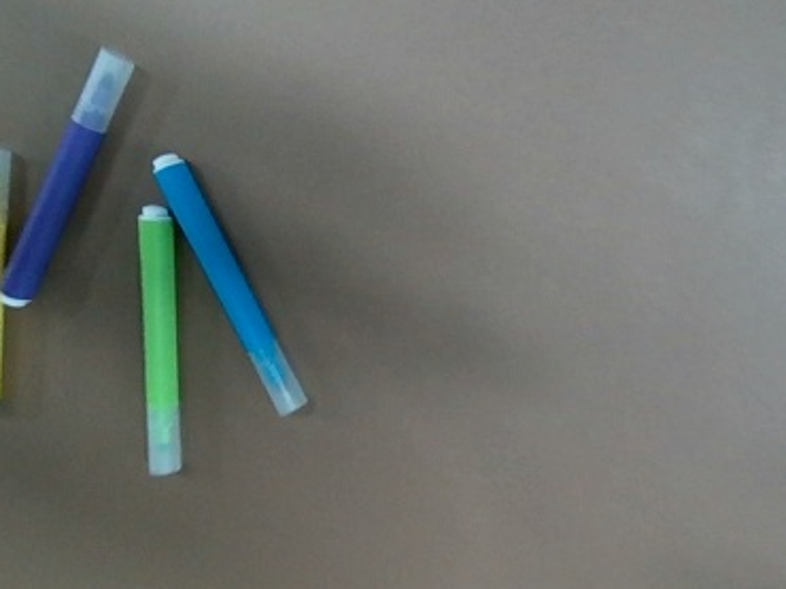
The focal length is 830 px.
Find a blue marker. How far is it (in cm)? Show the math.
Pixel: (190, 205)
Endpoints: (163, 157), (294, 412)
Span in the image = √((294 - 163)² + (412 - 157)²) = 287 px
Actual span ≈ 13.0 cm
Depth = focal length × actual span / span in the image = 830 × 13.0 / 287 = 37.6 cm
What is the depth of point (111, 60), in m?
0.359
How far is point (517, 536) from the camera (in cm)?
40.9
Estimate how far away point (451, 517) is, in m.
0.409
